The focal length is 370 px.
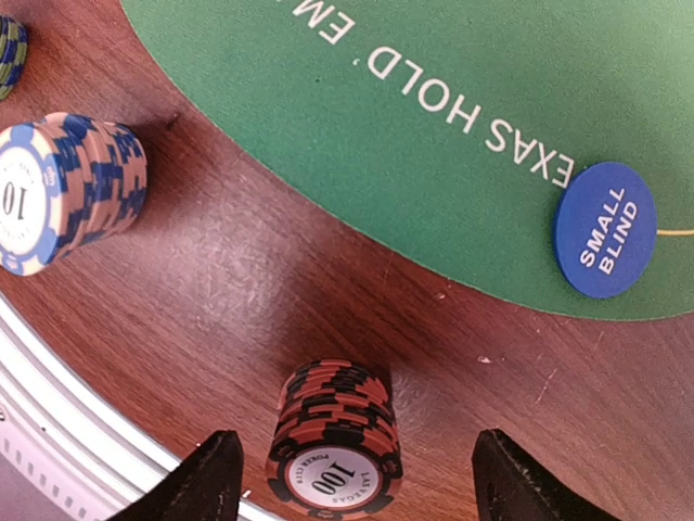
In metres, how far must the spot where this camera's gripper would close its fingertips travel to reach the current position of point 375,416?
0.013

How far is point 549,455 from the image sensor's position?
0.134 m

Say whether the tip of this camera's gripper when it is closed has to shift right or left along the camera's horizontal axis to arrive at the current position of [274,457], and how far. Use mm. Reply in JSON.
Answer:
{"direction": "left", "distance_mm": 23}

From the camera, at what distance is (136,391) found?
0.425 ft

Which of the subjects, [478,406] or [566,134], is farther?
[478,406]

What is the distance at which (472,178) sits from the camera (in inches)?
4.27

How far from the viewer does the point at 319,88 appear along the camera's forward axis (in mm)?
104

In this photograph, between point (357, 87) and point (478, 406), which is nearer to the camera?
point (357, 87)

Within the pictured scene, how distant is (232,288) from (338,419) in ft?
0.183

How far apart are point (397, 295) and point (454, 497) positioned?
10.3cm

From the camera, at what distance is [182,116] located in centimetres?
10.8

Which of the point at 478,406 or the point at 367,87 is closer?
the point at 367,87

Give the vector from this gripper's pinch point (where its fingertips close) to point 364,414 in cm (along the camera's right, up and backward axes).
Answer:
(0.2, 1.0, -0.7)

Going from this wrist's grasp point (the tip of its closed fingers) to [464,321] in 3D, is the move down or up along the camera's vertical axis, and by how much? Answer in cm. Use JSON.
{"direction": "up", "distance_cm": 3.3}

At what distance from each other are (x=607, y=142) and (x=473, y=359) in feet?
0.303

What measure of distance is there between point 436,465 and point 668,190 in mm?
147

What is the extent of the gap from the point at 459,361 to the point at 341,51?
0.363 feet

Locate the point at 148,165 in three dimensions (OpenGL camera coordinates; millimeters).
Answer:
(-71, 32, -111)

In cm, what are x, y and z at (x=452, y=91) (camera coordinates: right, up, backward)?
(3.1, 5.1, -10.3)

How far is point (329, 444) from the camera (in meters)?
0.088

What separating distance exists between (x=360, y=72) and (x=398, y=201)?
0.042 metres

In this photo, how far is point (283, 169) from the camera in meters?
0.109

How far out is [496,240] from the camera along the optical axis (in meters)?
0.112

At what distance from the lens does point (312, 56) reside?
0.333 ft

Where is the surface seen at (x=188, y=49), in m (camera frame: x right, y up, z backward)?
(-0.055, 0.069, -0.101)
